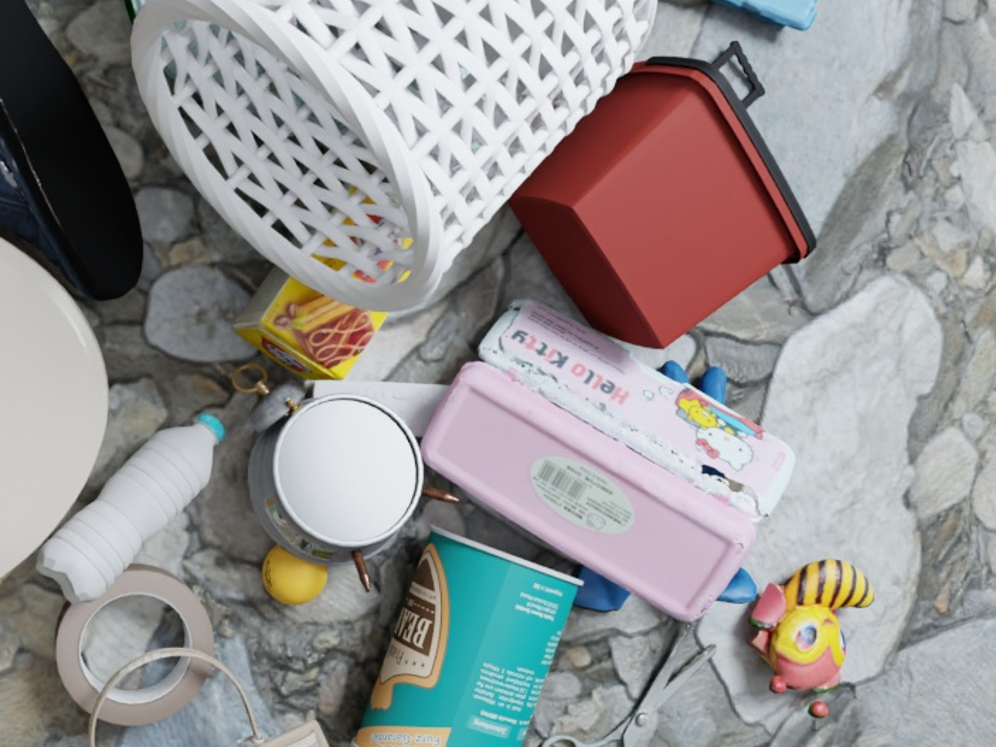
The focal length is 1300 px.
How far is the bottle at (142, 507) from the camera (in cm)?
76.3
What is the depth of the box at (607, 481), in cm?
79.7
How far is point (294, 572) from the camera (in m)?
0.78
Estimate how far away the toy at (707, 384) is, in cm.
84.2
